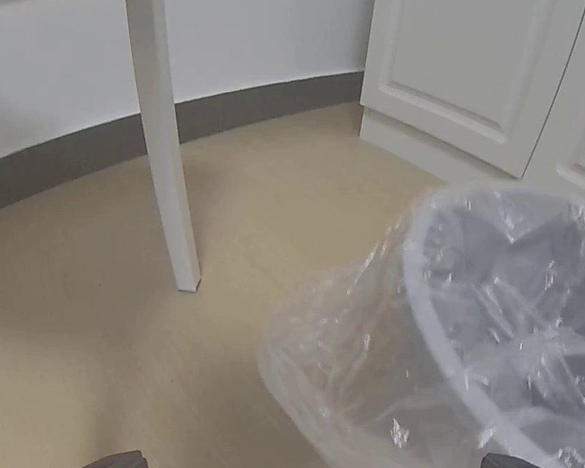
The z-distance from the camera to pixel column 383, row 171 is 75.6 cm.
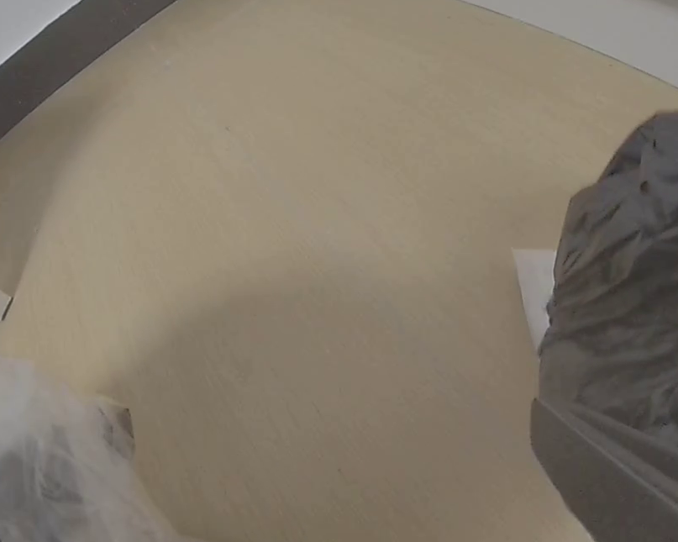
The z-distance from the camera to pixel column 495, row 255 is 24.9 cm.
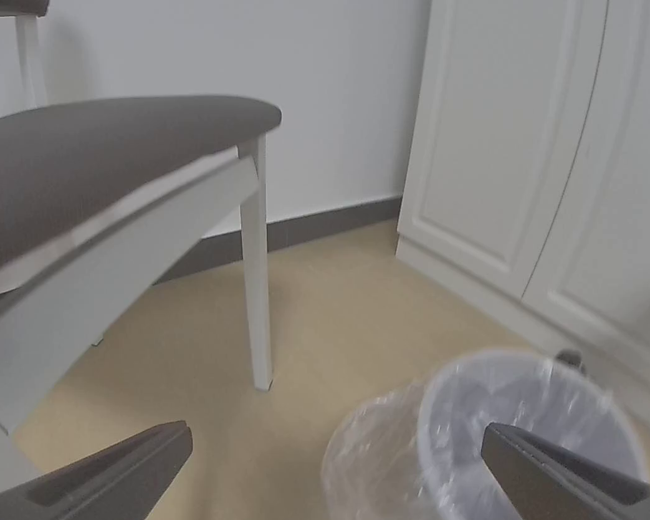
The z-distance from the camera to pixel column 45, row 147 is 10.1 cm.
